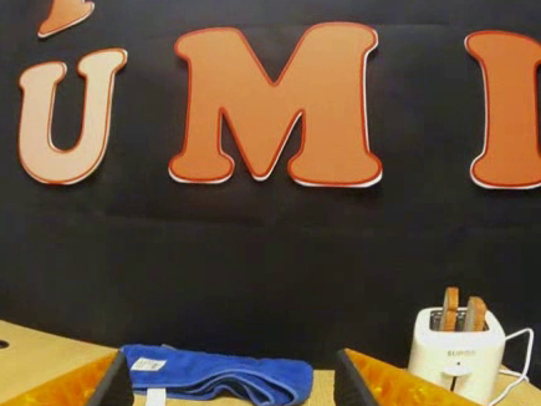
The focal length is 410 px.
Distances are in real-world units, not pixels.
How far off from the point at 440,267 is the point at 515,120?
0.292 meters

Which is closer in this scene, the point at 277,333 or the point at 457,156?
the point at 457,156

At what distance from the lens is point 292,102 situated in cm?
63.5

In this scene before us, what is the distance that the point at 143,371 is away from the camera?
61.0 centimetres

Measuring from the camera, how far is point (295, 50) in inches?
24.84

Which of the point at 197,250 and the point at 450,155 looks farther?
the point at 197,250

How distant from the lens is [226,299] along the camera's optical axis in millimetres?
683

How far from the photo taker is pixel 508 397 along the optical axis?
18.32 inches

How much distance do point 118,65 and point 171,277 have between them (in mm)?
483

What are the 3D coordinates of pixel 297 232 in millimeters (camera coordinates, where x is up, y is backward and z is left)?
(-54, -648, -45)

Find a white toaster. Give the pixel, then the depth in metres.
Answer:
[457, 350], 0.394 metres

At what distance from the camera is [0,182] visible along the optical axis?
2.535 feet

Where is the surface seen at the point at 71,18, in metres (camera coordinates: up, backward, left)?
(0.500, -0.767, 0.466)

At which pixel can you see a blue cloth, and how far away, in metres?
[219, 377], 0.564 metres

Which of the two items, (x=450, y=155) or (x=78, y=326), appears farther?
(x=78, y=326)

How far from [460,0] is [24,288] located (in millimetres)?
1108

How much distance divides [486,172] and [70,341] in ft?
2.879

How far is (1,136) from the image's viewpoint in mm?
778

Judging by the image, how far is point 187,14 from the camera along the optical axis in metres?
0.694
